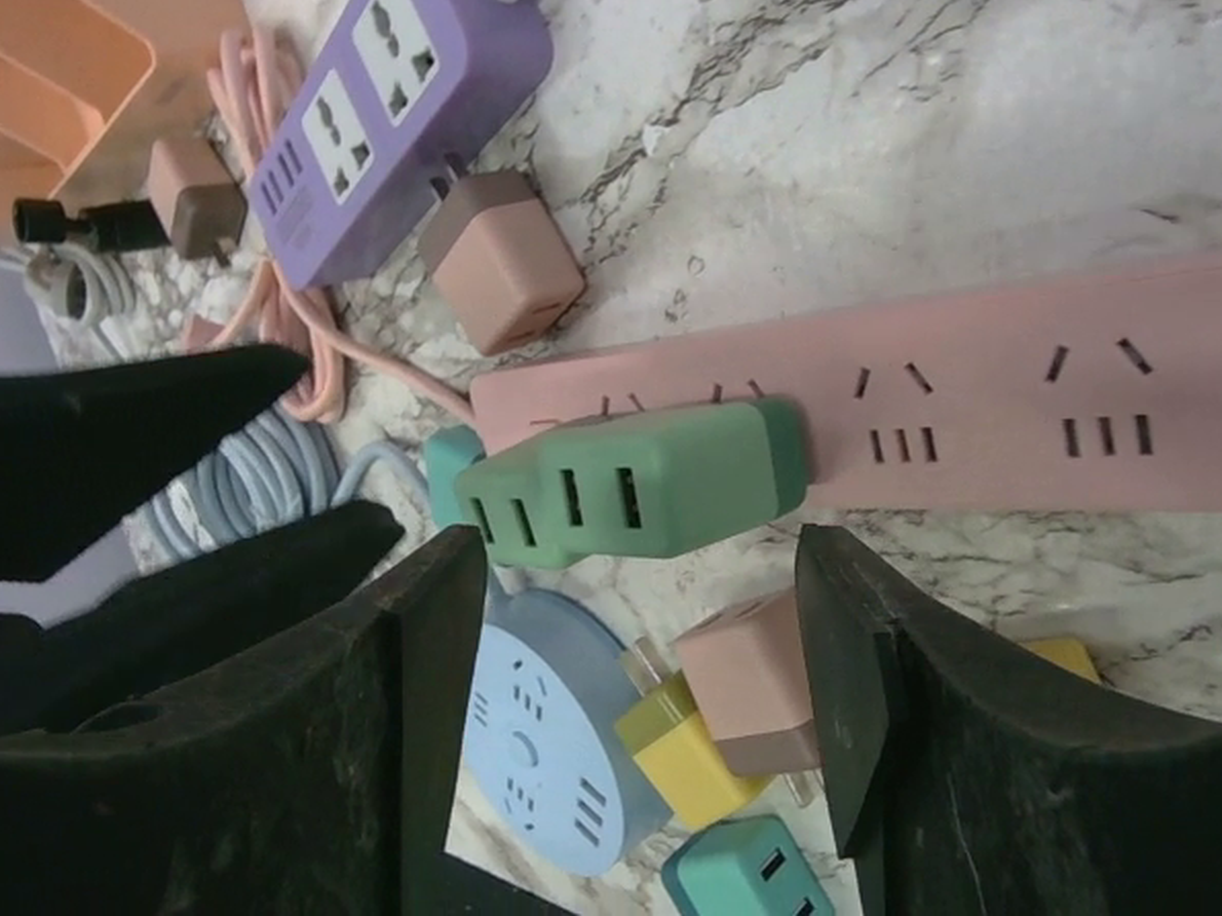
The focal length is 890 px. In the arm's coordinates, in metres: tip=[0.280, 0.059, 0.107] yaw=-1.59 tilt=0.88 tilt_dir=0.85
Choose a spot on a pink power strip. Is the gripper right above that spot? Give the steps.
Pink power strip: pixel (1103, 391)
Going straight down, the gripper lands at: (859, 431)
Error right in the image ≈ 0.049 m
Error up in the image ≈ 0.020 m
Image right, in the arm's axes = (cos(yaw), sin(yaw)) = (cos(-1.59), sin(-1.59)) = (-0.019, -1.000)
Image up, in the arm's axes = (-sin(yaw), cos(yaw)) = (1.000, -0.019)
Move = error right × image right + error up × image up = 0.049 × (-0.019, -1.000) + 0.020 × (1.000, -0.019) = (0.019, -0.049) m
New position = tip + move = (0.280, 0.059) + (0.019, -0.049) = (0.299, 0.010) m
Distance to move = √(0.019² + (-0.049)²) = 0.053 m
Lined up (within 0.02 m)? 0.053 ≥ 0.02, so no
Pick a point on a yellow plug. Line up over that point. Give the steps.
Yellow plug: pixel (662, 732)
Going straight down, the gripper lands at: (859, 431)
Error right in the image ≈ -0.065 m
Error up in the image ≈ -0.119 m
Image right, in the arm's axes = (cos(yaw), sin(yaw)) = (cos(-1.59), sin(-1.59)) = (-0.019, -1.000)
Image up, in the arm's axes = (-sin(yaw), cos(yaw)) = (1.000, -0.019)
Move = error right × image right + error up × image up = -0.065 × (-0.019, -1.000) + (-0.119) × (1.000, -0.019) = (-0.118, 0.067) m
New position = tip + move = (0.280, 0.059) + (-0.118, 0.067) = (0.162, 0.126) m
Distance to move = √((-0.118)² + 0.067²) = 0.136 m
Already lined up (within 0.02 m)? 0.136 ≥ 0.02, so no
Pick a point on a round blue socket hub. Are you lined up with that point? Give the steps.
Round blue socket hub: pixel (571, 793)
Going straight down, the gripper lands at: (859, 431)
Error right in the image ≈ -0.110 m
Error up in the image ≈ -0.172 m
Image right, in the arm's axes = (cos(yaw), sin(yaw)) = (cos(-1.59), sin(-1.59)) = (-0.019, -1.000)
Image up, in the arm's axes = (-sin(yaw), cos(yaw)) = (1.000, -0.019)
Move = error right × image right + error up × image up = -0.110 × (-0.019, -1.000) + (-0.172) × (1.000, -0.019) = (-0.170, 0.113) m
New position = tip + move = (0.280, 0.059) + (-0.170, 0.113) = (0.110, 0.172) m
Distance to move = √((-0.170)² + 0.113²) = 0.204 m
Lined up (within 0.02 m)? 0.204 ≥ 0.02, so no
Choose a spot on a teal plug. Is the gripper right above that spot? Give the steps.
Teal plug: pixel (734, 873)
Going straight down, the gripper lands at: (859, 431)
Error right in the image ≈ -0.038 m
Error up in the image ≈ -0.163 m
Image right, in the arm's axes = (cos(yaw), sin(yaw)) = (cos(-1.59), sin(-1.59)) = (-0.019, -1.000)
Image up, in the arm's axes = (-sin(yaw), cos(yaw)) = (1.000, -0.019)
Move = error right × image right + error up × image up = -0.038 × (-0.019, -1.000) + (-0.163) × (1.000, -0.019) = (-0.162, 0.041) m
New position = tip + move = (0.280, 0.059) + (-0.162, 0.041) = (0.118, 0.100) m
Distance to move = √((-0.162)² + 0.041²) = 0.167 m
Lined up (within 0.02 m)? 0.167 ≥ 0.02, so no
